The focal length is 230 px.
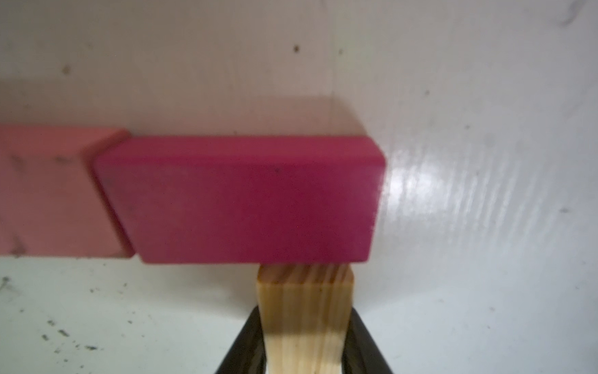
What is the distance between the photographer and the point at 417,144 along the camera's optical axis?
0.193 feet

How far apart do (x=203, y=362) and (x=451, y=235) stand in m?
0.13

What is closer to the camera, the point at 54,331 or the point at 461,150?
the point at 461,150

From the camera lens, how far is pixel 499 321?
97 millimetres

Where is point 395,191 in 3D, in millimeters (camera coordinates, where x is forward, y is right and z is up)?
(66, 28, -1)

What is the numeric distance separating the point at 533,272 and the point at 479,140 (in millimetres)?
62

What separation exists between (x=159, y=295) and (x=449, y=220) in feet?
0.35

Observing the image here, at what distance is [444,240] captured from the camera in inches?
2.93

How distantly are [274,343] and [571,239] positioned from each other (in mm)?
106

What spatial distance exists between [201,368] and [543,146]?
0.16 m

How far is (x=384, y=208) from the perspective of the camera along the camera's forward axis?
69 millimetres

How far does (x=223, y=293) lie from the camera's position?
0.293 feet

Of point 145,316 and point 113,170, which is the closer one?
point 113,170

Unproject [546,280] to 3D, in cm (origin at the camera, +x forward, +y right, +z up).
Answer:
(8.4, 9.4, -3.3)

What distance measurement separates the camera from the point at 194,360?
0.12 metres

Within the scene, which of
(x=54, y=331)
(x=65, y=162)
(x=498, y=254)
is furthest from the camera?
(x=54, y=331)

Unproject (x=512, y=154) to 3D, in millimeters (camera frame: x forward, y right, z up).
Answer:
(60, 58, 8)

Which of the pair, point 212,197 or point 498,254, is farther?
point 498,254

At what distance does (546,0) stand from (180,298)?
131 mm

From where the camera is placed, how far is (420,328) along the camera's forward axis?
0.10m

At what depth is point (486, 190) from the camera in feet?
0.21

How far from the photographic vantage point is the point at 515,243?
0.07m

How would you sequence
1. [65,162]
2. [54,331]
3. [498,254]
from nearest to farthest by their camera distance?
[65,162]
[498,254]
[54,331]
